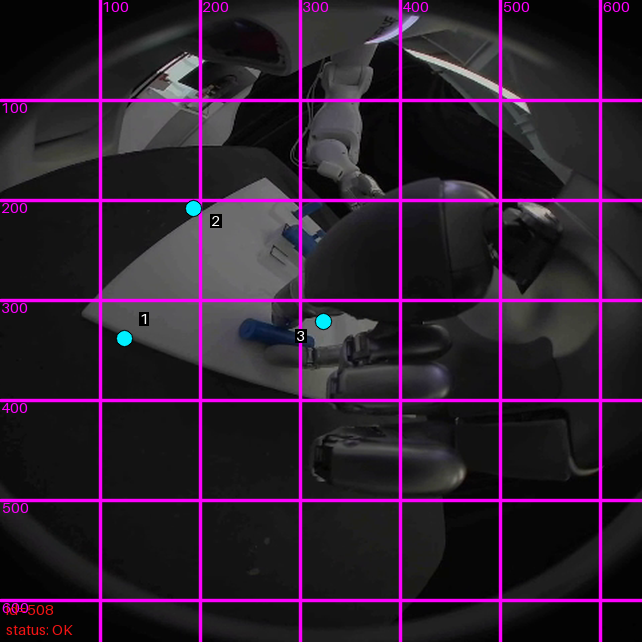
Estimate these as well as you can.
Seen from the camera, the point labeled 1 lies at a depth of 6.8 cm.
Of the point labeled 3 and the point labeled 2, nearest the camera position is the point labeled 2.
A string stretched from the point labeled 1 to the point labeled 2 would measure 13.5 cm.
